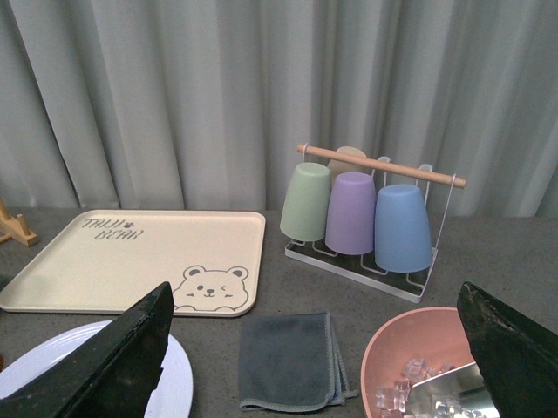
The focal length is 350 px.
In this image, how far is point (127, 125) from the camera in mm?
643

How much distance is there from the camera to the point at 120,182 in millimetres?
743

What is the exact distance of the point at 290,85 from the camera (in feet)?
2.049

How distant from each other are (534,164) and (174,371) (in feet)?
2.419

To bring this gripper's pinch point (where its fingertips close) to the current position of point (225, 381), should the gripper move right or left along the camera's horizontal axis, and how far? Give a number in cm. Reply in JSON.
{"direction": "left", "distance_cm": 7.1}

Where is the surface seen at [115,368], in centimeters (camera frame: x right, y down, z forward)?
(-3.4, 3.2, 7.1)

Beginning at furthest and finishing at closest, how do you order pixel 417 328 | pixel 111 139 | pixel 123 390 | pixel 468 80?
pixel 111 139
pixel 468 80
pixel 417 328
pixel 123 390

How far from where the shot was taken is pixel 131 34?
0.563 meters

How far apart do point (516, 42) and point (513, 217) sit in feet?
1.136

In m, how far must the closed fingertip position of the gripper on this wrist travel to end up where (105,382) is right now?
0.054

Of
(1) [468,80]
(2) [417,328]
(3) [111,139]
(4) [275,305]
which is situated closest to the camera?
(2) [417,328]

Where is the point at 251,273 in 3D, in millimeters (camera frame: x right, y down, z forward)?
(-45, 99, 565)

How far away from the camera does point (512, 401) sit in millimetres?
80

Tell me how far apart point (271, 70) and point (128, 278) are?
1.432 feet

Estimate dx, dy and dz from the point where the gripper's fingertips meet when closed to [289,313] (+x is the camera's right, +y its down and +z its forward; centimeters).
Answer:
(0.7, 12.1, 39.4)

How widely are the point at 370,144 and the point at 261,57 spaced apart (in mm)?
263

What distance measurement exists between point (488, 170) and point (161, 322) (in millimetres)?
757

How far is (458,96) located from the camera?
2.140 ft

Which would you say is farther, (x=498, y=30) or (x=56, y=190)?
(x=56, y=190)

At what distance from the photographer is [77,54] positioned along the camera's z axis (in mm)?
606

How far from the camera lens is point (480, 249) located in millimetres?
627

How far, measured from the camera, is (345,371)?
0.412m

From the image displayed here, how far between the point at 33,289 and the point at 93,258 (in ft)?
0.322

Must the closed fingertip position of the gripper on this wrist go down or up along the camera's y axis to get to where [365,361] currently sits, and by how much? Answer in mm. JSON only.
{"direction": "down", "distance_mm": 113}

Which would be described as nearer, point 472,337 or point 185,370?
point 472,337

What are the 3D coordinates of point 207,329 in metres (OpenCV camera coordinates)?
(-0.097, 0.158, 0.470)

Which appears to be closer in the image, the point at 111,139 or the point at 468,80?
the point at 468,80
